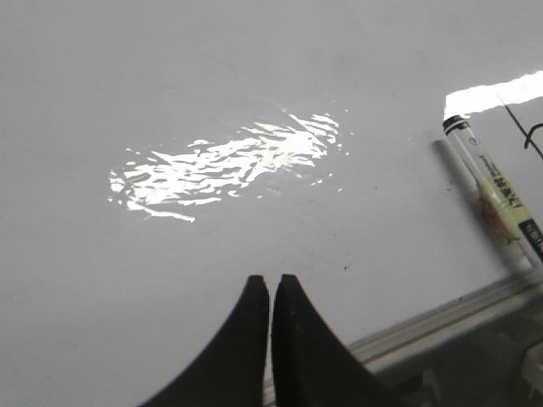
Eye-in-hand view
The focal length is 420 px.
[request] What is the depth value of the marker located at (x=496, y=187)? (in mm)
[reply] 264
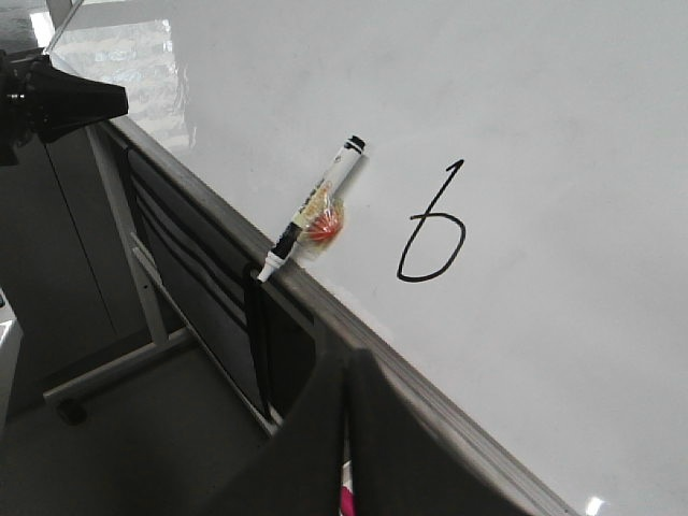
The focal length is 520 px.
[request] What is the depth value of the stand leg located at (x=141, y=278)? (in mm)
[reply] 1201
